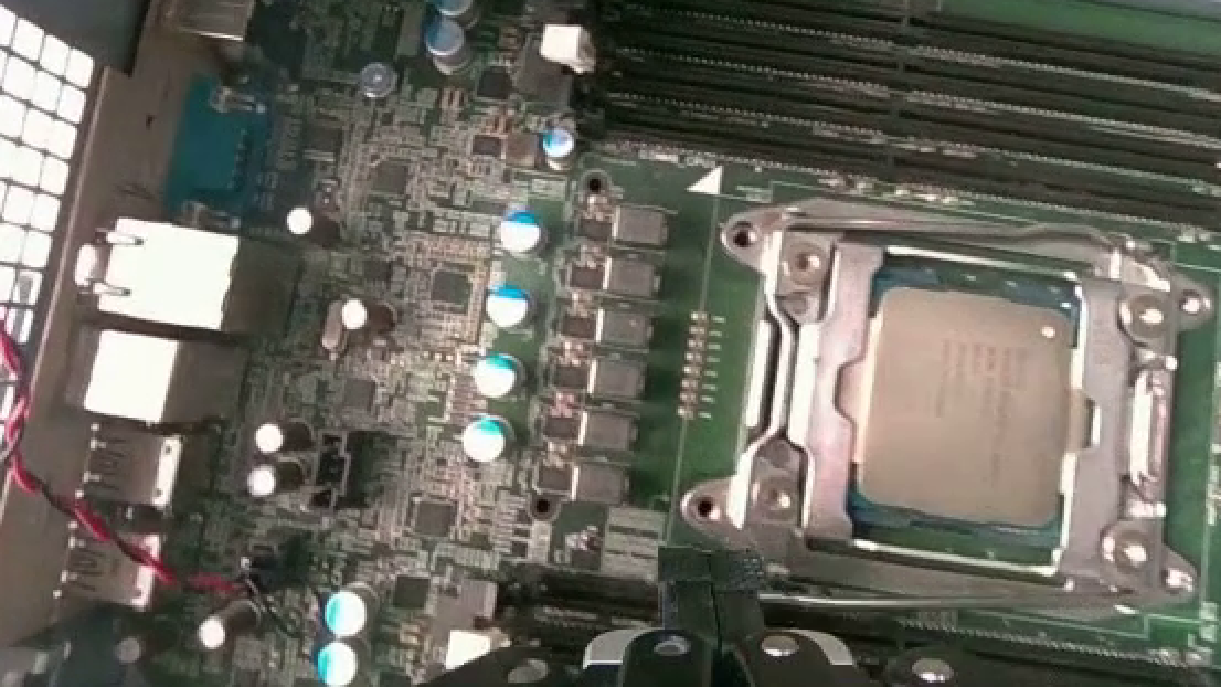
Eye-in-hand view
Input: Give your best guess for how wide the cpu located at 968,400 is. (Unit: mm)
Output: Best guess: 40mm.
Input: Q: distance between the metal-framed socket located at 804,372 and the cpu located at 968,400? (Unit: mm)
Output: 32mm
